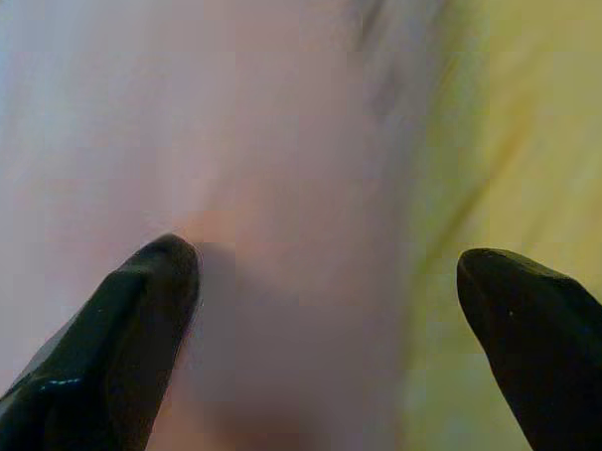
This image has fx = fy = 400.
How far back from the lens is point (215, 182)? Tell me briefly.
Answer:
Somewhere near 4.2 in.
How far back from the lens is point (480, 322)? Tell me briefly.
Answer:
Somewhere near 3.8 in.
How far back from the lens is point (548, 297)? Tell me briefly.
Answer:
Somewhere near 2.9 in.
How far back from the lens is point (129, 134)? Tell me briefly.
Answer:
Somewhere near 4.4 in.
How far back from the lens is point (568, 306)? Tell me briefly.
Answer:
Somewhere near 2.8 in.
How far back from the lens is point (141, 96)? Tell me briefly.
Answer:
Somewhere near 4.5 in.
